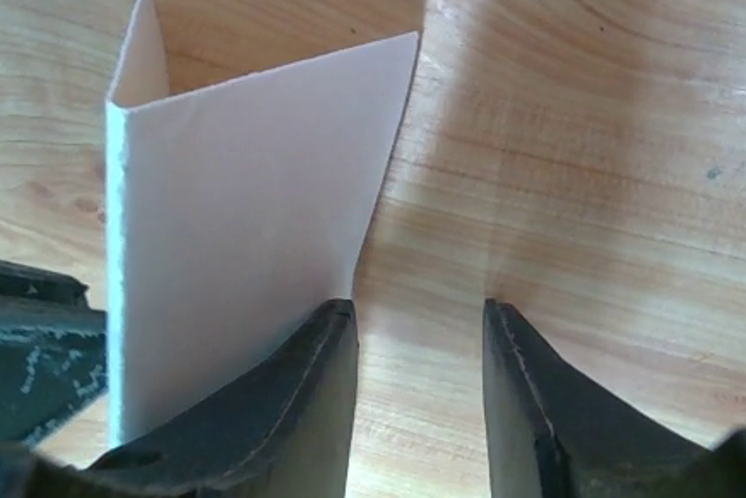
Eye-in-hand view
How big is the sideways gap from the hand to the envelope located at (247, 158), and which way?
2.0 centimetres to the left.
